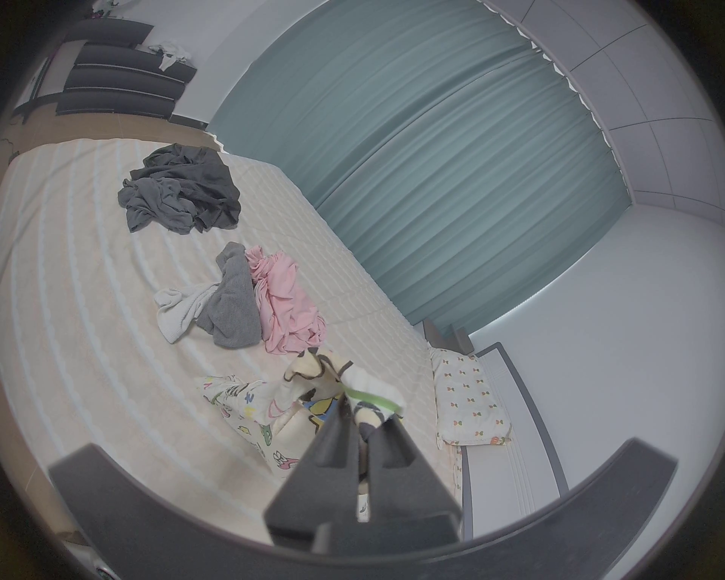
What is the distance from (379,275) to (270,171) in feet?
3.584

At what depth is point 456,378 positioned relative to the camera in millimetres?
1016

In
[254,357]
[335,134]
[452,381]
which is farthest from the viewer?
[335,134]

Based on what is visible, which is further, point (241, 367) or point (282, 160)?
point (282, 160)

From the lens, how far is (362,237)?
59.30 inches

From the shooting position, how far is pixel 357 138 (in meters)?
1.214

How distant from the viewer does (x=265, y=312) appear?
1.272 feet

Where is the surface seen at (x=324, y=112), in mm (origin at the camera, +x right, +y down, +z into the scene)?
(-286, -1355, 1164)

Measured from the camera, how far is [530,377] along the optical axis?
0.870m

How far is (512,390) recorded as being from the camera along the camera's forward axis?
0.888 metres

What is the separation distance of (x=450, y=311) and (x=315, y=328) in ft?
4.573

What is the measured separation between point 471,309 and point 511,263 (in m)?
0.511

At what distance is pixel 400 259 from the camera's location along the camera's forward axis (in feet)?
4.956

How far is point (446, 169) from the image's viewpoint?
47.03 inches

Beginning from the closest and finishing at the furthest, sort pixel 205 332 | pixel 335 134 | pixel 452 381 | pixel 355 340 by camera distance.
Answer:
pixel 205 332 → pixel 355 340 → pixel 452 381 → pixel 335 134

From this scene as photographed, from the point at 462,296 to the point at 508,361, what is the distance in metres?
0.634

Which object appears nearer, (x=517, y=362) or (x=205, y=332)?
(x=205, y=332)

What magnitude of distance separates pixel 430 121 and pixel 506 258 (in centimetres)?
118.0

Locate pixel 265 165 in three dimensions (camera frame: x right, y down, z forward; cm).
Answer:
(-59.5, -77.2, 101.1)

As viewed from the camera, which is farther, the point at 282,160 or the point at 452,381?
the point at 282,160

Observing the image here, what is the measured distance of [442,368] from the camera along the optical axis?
1.074 meters

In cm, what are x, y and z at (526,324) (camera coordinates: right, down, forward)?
(125.5, 26.3, 119.8)

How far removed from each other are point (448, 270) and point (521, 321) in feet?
2.379
